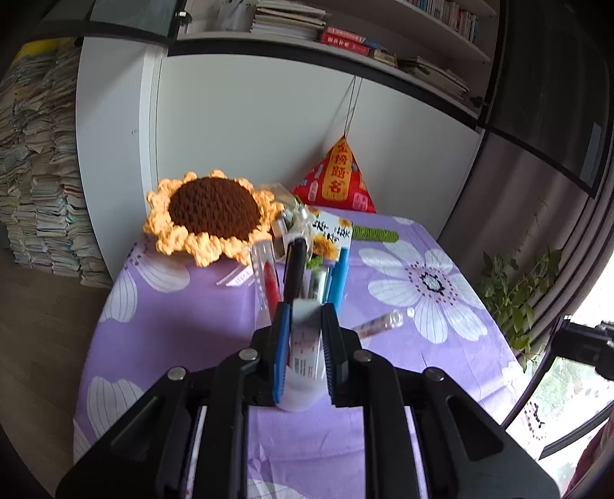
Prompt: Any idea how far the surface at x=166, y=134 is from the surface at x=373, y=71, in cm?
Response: 57.9 centimetres

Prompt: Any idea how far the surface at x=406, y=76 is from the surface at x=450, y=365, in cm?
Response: 71.3 centimetres

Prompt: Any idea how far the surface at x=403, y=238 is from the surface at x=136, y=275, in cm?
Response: 47.8 centimetres

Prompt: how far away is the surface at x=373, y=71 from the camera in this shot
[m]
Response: 0.489 metres

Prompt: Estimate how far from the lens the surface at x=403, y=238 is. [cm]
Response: 46.3 centimetres

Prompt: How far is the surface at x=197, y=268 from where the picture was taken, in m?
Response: 0.284 metres

